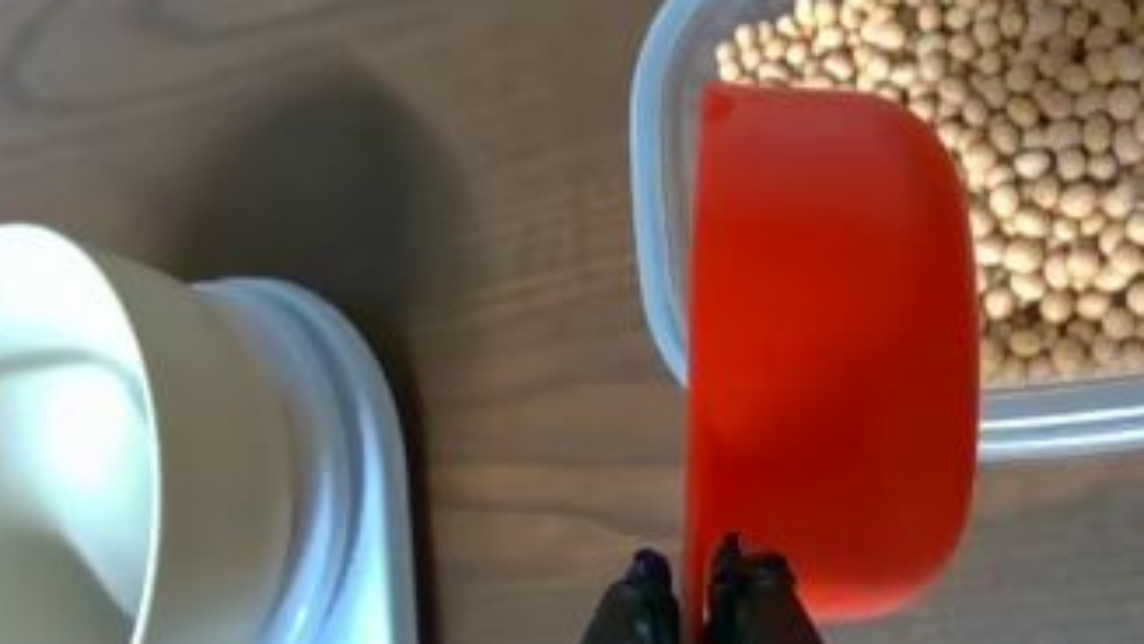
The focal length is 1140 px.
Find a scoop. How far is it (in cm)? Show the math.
Pixel: (834, 292)
Edge pixels: (693, 356), (976, 365)
Size in pixels = √((976 − 693)² + (365 − 356)²) = 283 px
Actual size ≈ 2.7 cm
Depth = focal length × actual size ÷ size in pixels = 1140 × 2.7 ÷ 283 = 10.9 cm
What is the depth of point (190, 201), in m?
0.46
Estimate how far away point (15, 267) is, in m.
0.35
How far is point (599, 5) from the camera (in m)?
0.36
